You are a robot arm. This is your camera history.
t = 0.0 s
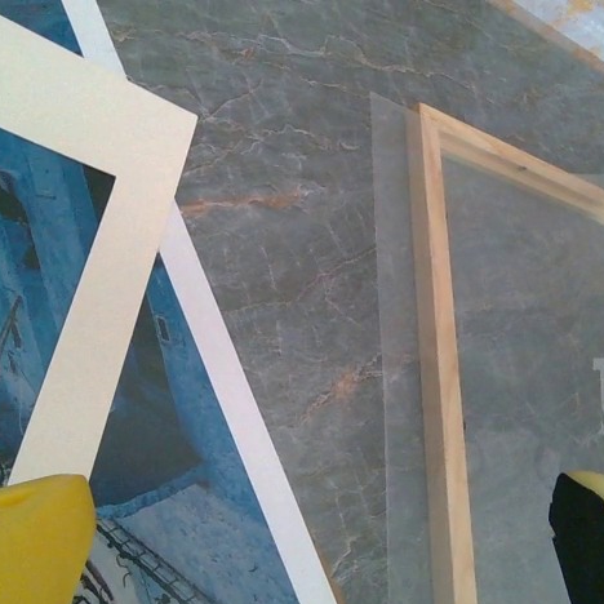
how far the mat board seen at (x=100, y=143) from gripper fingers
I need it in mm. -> Roughly 190 millimetres
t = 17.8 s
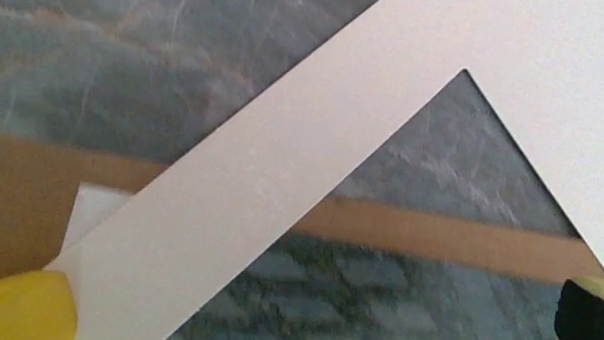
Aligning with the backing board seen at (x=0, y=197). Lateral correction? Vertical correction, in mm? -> Left: 55 millimetres, up: 17 millimetres
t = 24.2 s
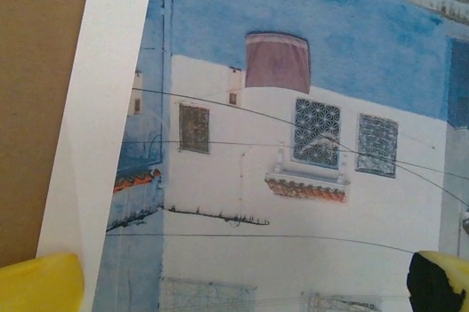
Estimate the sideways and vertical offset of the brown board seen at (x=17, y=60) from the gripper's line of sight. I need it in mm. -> Left: 61 millimetres, up: 51 millimetres
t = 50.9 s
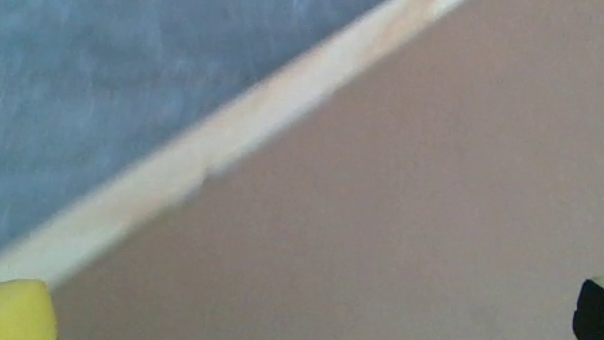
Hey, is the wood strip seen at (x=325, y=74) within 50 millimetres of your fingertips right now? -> No
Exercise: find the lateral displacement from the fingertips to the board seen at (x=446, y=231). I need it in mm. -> Right: 51 millimetres
